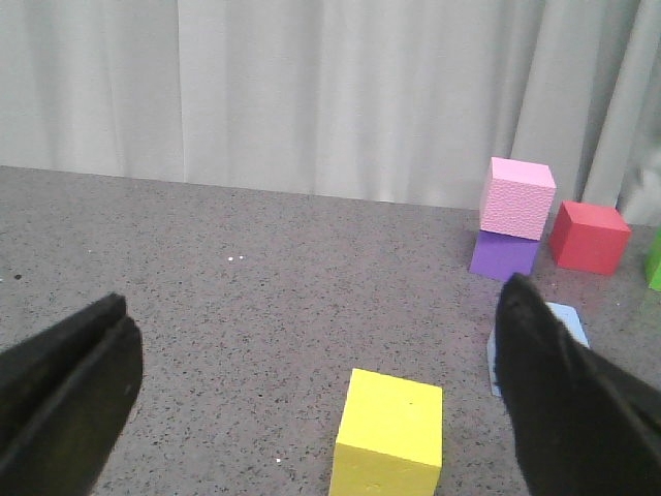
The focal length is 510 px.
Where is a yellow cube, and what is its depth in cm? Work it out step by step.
Position in the image: (389, 432)
Endpoints: (338, 431), (442, 444)
Apparent span = √((442 - 338)² + (444 - 431)²) = 105 px
True span ≈ 6.0 cm
Distance from the camera = focal length × true span / apparent span = 510 × 6.0 / 105 = 29.1 cm
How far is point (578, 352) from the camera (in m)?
0.077
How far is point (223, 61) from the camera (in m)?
0.633
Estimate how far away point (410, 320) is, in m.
0.486
